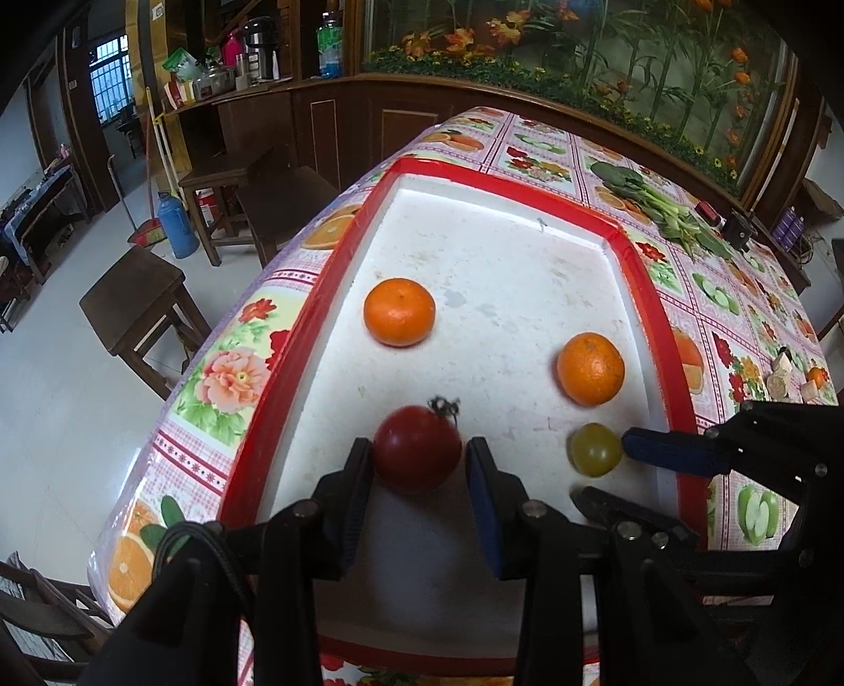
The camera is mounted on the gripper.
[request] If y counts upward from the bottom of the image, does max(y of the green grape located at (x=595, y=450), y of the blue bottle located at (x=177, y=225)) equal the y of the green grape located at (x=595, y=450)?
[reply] No.
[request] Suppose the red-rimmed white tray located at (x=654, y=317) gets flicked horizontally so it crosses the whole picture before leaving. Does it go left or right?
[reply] Left.
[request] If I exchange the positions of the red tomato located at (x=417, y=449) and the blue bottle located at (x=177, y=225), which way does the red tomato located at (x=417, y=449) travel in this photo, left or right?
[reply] Left.
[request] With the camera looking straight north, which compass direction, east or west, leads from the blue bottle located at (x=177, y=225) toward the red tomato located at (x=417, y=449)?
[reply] East.
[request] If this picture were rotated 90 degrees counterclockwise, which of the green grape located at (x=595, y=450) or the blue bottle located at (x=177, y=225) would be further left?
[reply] The blue bottle.
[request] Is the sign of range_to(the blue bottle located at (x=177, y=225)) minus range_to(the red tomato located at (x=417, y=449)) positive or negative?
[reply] Positive.
